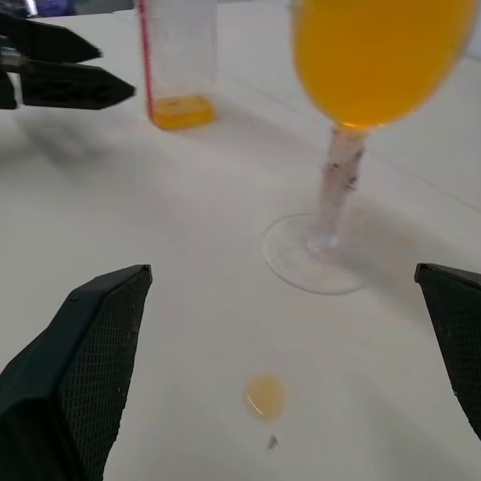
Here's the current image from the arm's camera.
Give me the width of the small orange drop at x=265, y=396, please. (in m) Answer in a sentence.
I'd put it at 0.017 m.

